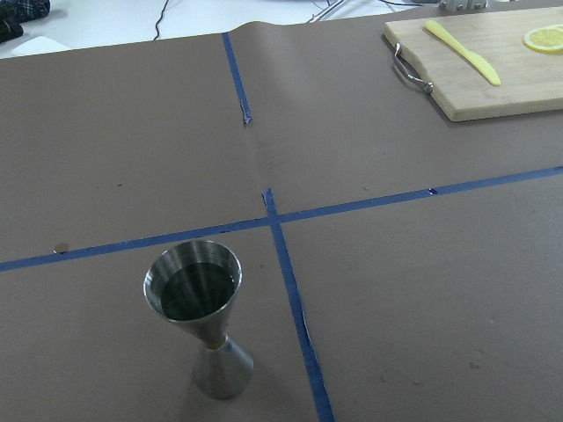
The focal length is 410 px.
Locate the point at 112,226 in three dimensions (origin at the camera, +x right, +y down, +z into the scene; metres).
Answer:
(-0.158, 0.012, 0.381)

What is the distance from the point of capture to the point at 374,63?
1.866 ft

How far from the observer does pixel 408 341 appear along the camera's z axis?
0.300 meters

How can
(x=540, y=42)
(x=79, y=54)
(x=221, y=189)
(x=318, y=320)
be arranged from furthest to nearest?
(x=79, y=54), (x=540, y=42), (x=221, y=189), (x=318, y=320)

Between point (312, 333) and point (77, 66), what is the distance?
0.516 m

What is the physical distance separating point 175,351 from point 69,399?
0.247ft

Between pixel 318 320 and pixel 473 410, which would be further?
pixel 318 320

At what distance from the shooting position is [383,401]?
0.273 metres

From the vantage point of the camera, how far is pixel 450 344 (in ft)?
0.976

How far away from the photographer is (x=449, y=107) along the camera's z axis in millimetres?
471

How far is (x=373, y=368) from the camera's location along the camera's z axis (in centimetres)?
28.7

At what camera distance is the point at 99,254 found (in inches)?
14.15

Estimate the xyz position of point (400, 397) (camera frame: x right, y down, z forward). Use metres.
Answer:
(0.079, 0.124, 0.274)

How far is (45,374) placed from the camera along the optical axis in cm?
29.0

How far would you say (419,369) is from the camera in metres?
0.286

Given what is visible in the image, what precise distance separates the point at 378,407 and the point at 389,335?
0.053 m

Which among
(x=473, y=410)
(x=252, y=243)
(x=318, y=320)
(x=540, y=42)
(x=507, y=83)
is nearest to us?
(x=473, y=410)

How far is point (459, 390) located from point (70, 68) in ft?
2.012

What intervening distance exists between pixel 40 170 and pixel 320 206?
300 millimetres

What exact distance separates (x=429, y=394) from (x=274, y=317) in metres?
0.120

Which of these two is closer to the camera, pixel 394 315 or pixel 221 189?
pixel 394 315

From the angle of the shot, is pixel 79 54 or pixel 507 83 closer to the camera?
pixel 507 83

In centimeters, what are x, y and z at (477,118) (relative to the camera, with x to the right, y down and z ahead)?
(22.5, -11.0, 47.2)
